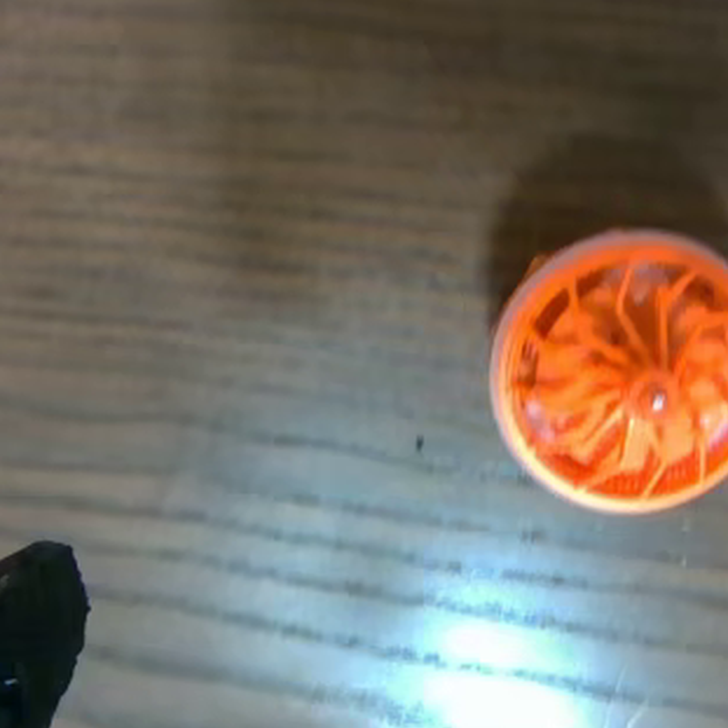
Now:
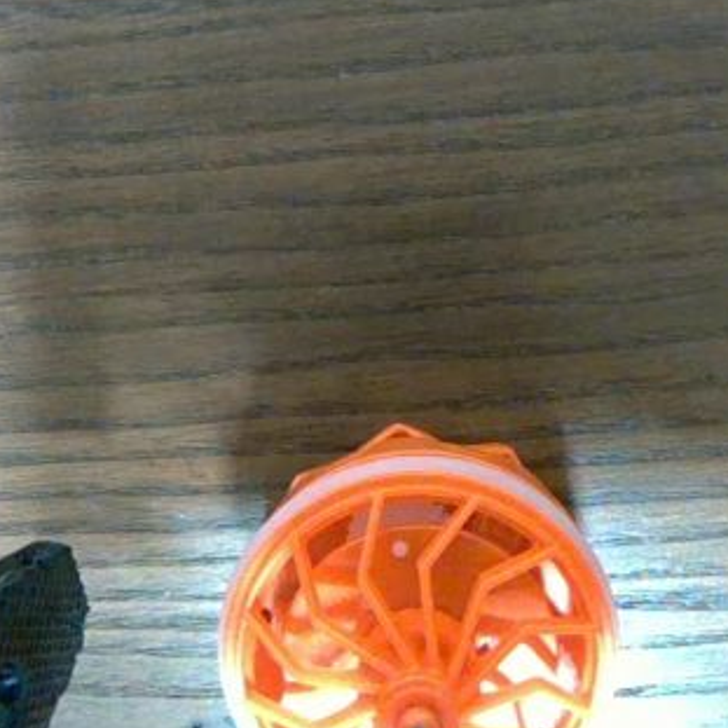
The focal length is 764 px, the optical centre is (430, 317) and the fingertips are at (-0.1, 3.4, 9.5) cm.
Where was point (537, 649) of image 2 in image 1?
[719, 385]
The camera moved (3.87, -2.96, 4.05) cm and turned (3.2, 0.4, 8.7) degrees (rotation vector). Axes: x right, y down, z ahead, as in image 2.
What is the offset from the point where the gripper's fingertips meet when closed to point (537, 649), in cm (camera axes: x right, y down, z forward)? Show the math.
In image 1: (719, 385)
Lens distortion: small
Without the rotation = (719, 385) rotated by (-3.2, -0.4, -8.7) degrees = (725, 384)
Disparity in y = 384 - 649 = -265 px
Pixels from centre = 384 - 317 = 67 px
Depth = (focal length * move down - pixels from centre * move ahead) / disparity = (764 * (-2.96) - 67 * 4.05) / (-265) = (-2261.44 - 271.35) / (-265) = -2532.79 / (-265) = 9.6 cm
Right of the camera = (x - centre x) * depth / focal length = (537 - 430) * 9.6 / 764 = 1.3 cm
Down from the camera = (y - centre y) * depth / focal length = (649 - 317) * 9.6 / 764 = 4.2 cm
From the fingertips = (right, down, depth) - fingertips = (1.3, 4.2, 9.6) - (-0.1, 3.4, 9.5) = (1.4, 0.8, 0.1) cm
If I closed now, would that point be between the fingertips? yes
